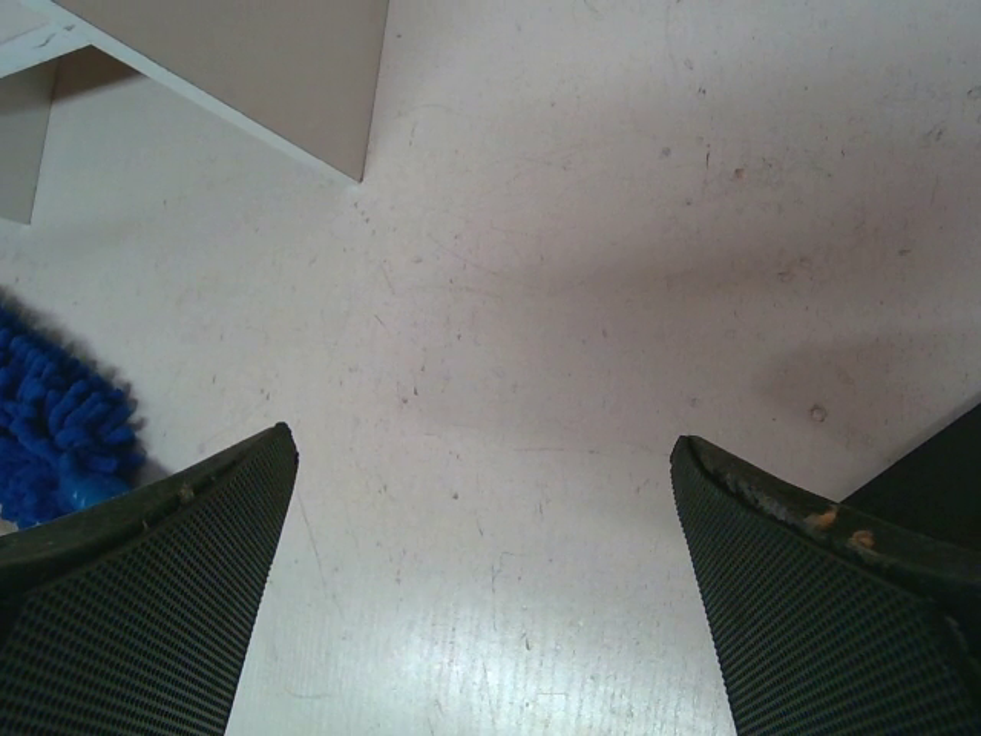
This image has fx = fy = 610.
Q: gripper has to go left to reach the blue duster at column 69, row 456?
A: yes
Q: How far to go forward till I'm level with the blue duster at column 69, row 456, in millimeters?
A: 81 mm
